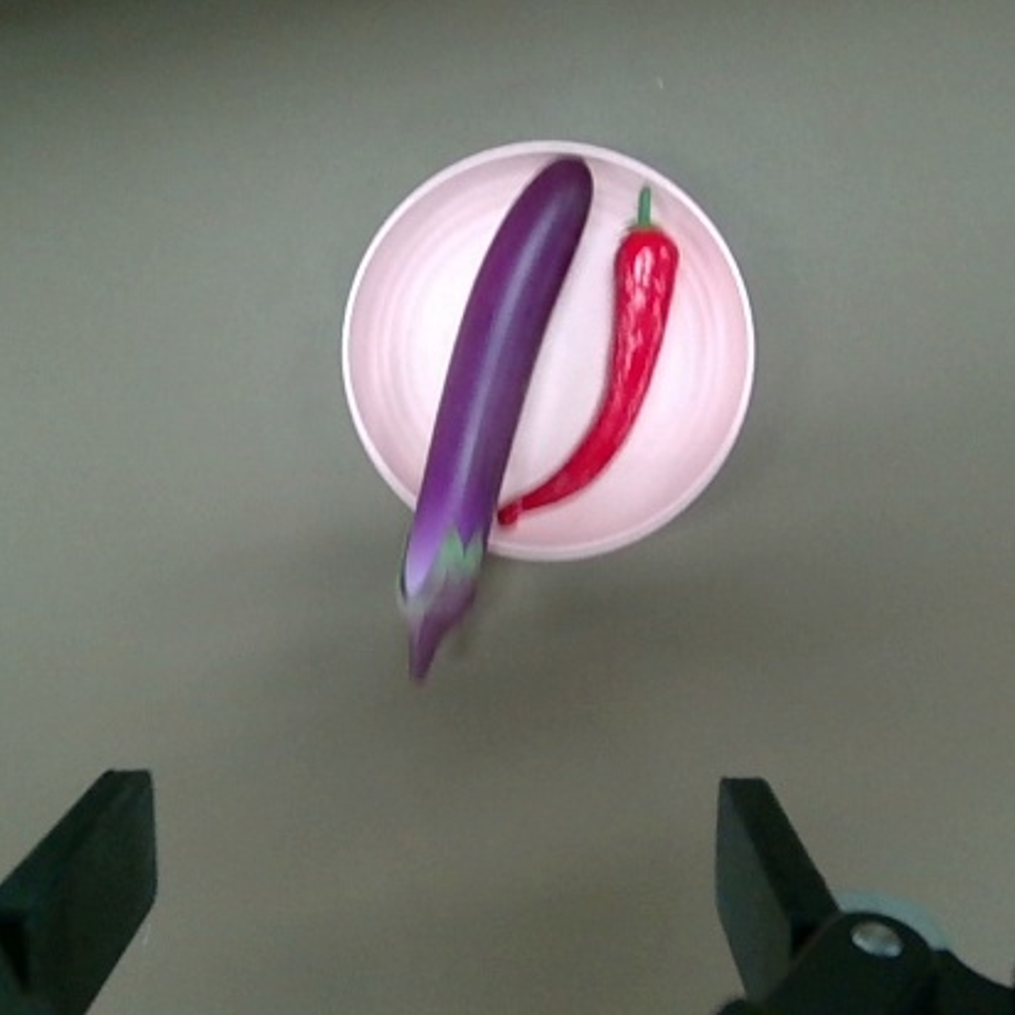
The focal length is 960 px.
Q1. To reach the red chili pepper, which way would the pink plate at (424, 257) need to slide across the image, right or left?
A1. right

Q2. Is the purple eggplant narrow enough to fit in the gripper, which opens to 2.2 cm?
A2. no

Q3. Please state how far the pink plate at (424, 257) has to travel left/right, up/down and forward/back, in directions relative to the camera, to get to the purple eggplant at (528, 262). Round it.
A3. 5 cm right / 1 cm down / 3 cm back

